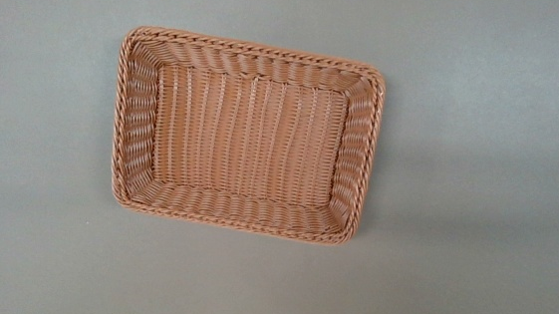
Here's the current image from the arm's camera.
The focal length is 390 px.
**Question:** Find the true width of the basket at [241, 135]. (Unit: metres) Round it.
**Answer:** 0.24 m

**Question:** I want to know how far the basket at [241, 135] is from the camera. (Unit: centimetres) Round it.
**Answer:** 57 cm

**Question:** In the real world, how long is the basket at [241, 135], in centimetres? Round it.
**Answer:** 34 cm

